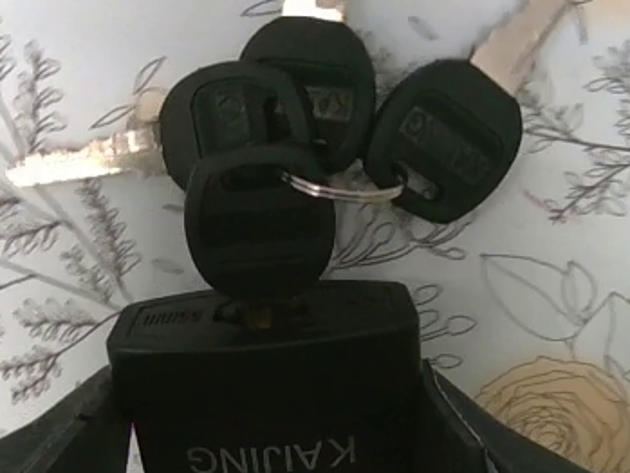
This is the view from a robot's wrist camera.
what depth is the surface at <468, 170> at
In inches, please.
5.1
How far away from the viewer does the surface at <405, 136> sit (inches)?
5.0
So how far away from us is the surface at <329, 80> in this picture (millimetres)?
126
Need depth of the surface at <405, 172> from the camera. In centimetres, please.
13.0
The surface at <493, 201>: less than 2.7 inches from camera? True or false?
False
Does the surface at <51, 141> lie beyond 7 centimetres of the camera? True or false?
True
